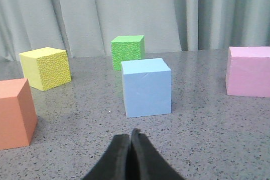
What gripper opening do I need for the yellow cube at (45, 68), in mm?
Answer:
Approx. 83 mm.
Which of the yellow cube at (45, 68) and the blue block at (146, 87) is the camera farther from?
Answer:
The yellow cube.
